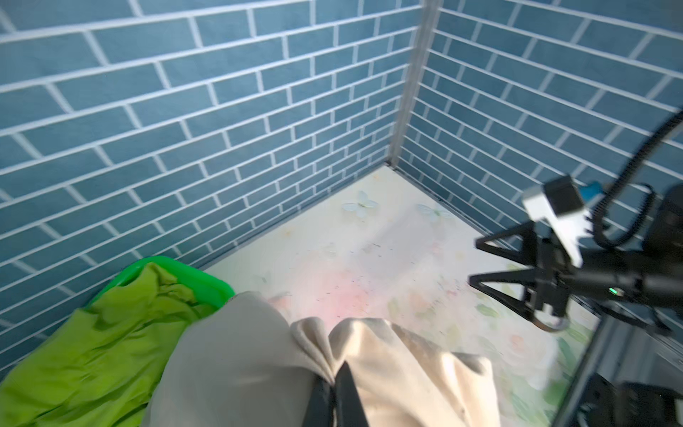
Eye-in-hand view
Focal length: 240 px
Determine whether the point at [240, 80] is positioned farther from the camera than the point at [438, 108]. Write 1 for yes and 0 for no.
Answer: 0
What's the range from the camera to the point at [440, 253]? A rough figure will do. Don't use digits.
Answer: six hundred ninety millimetres
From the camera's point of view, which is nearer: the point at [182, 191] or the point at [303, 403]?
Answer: the point at [303, 403]
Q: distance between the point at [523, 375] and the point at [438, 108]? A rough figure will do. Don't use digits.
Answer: six hundred sixty-six millimetres
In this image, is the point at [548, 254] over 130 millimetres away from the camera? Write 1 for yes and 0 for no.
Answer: 1
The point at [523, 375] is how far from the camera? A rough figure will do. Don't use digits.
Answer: five hundred six millimetres
